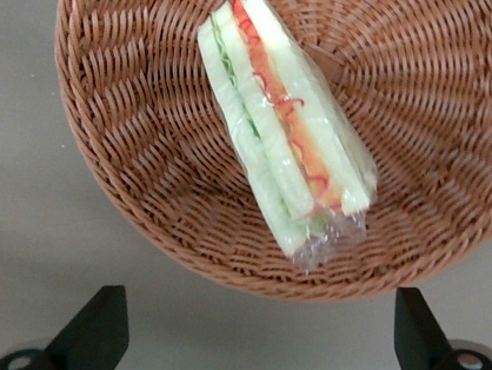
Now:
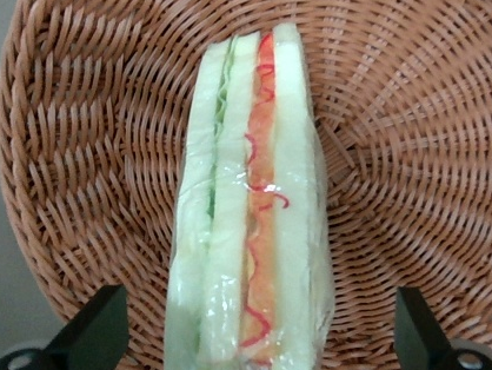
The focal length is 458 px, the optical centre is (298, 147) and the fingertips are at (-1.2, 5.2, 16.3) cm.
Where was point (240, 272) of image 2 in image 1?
[293, 157]
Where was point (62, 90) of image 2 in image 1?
[115, 112]
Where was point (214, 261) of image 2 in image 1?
[272, 156]
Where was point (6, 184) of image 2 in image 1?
[112, 195]
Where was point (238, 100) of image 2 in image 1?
[237, 54]
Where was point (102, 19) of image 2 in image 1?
[115, 49]
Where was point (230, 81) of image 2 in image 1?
[225, 45]
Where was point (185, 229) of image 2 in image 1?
[245, 151]
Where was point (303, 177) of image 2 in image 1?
[304, 79]
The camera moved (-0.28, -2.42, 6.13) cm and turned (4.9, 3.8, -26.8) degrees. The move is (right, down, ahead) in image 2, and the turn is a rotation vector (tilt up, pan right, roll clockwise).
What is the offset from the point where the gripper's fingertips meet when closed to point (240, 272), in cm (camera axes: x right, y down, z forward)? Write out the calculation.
Match in image 1: (293, 157)
Lens distortion: small
With the camera's turn undone = (293, 157) rotated by (-4.9, -3.8, 26.8) degrees = (250, 185)
Shift in y = 185 − 272 = -87 px
Pixels from centre = 185 − 147 = 38 px
Depth = (focal length × move down − pixels from centre × move ahead) / shift = (458 × (-2.42) − 38 × 6.13) / (-87) = (-1108.36 − 232.94) / (-87) = -1341.3 / (-87) = 15.4 cm
Right of the camera = (x − centre x) × depth / focal length = (240 − 298) × 15.4 / 458 = -2.0 cm
Down from the camera = (y − centre y) × depth / focal length = (272 − 147) × 15.4 / 458 = 4.2 cm
Offset = (right, down, depth) − fingertips = (-2.0, 4.2, 15.4) − (-1.2, 5.2, 16.3) = (-0.8, -1.0, -0.9) cm
Would the fingertips close on that exact spot? maybe
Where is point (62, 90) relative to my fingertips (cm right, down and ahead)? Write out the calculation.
Match in image 1: (115, 112)
Lens distortion: small
With the camera's turn undone = (115, 112) rotated by (-4.9, -3.8, 26.8) degrees = (109, 62)
Shift in x = 109 − 62 = 47 px
Pixels from centre = 109 − 298 = -189 px
Depth = (focal length × move right − pixels from centre × move ahead) / shift = (458 × (-0.28) − (-189) × 6.13) / 47 = (-128.24 − (-1158.57)) / 47 = 1030.33 / 47 = 21.9 cm
Right of the camera = (x − centre x) × depth / focal length = (62 − 298) × 21.9 / 458 = -11.3 cm
Down from the camera = (y − centre y) × depth / focal length = (90 − 147) × 21.9 / 458 = -2.7 cm
Offset = (right, down, depth) − fingertips = (-11.3, -2.7, 21.9) − (-1.2, 5.2, 16.3) = (-10.1, -7.9, 5.6) cm
Would the fingertips close on that exact spot? no
